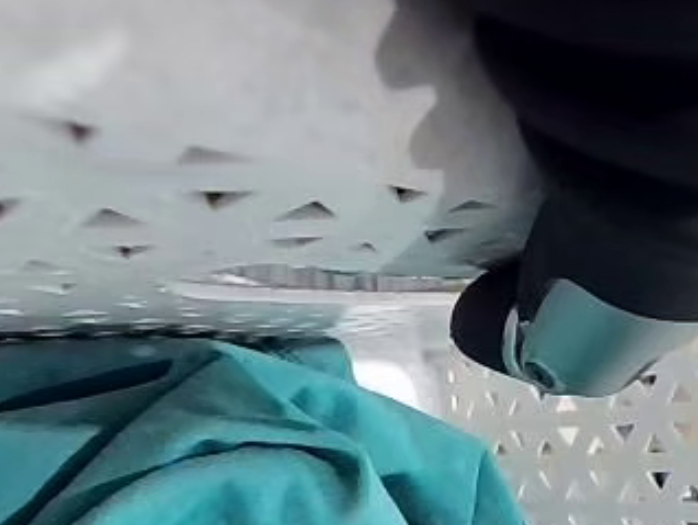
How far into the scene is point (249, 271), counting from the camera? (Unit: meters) Approximately 0.102 meters
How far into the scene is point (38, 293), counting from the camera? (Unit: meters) Approximately 0.103 meters
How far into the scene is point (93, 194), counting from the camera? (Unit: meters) Approximately 0.068 meters
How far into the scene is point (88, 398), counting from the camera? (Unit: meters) Approximately 0.136 meters
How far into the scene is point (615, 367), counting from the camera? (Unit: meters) Approximately 0.095 meters
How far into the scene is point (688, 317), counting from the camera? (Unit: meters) Approximately 0.080 meters
